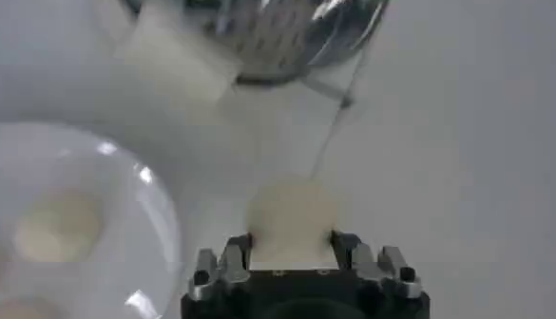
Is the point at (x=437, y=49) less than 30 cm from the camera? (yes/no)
no
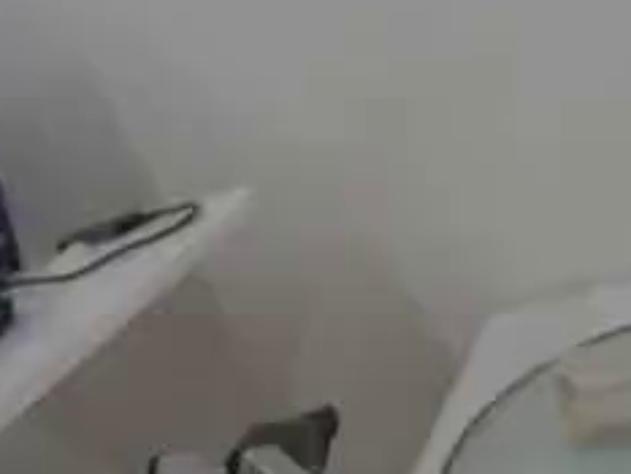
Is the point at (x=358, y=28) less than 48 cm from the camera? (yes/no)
no
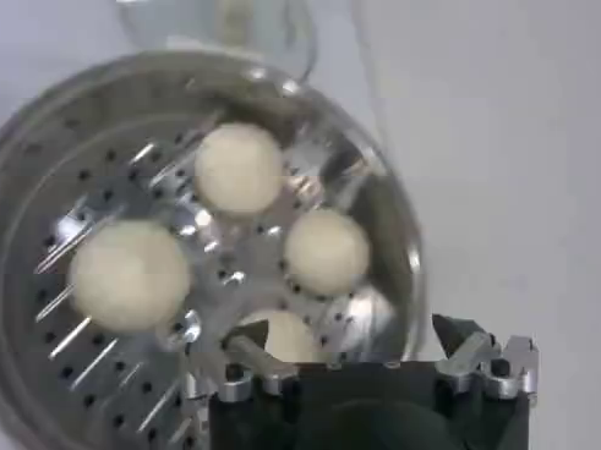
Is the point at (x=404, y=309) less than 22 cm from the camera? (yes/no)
no
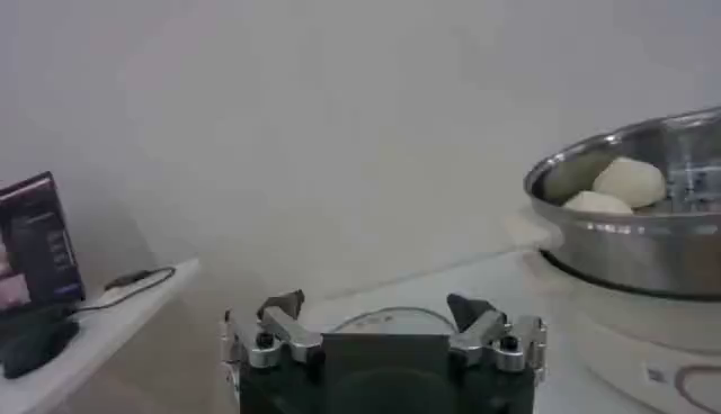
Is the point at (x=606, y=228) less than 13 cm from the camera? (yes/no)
no
